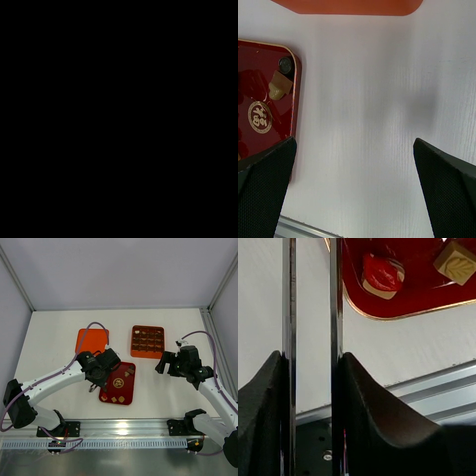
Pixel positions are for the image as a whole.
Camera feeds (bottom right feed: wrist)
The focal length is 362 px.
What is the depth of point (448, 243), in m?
0.24
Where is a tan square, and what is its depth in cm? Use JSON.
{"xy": [456, 263], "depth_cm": 23.4}
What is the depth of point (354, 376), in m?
0.12
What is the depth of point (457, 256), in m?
0.23
